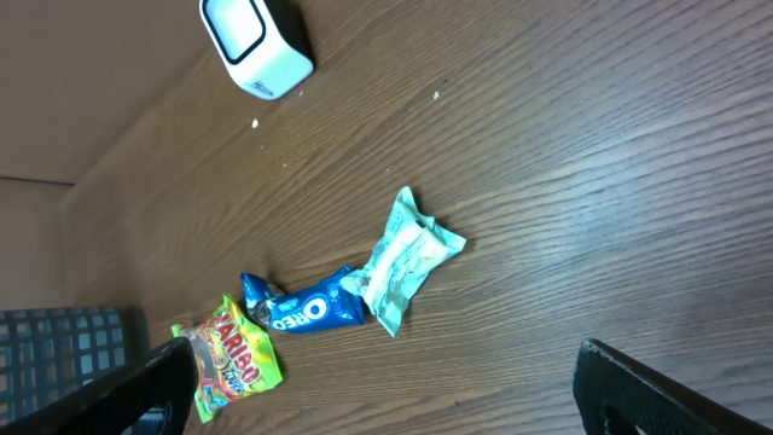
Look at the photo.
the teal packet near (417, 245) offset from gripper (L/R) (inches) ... 1.1 to the right
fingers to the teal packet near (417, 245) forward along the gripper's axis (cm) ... 22.6
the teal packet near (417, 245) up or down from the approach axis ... down
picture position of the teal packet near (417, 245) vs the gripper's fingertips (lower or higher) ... higher
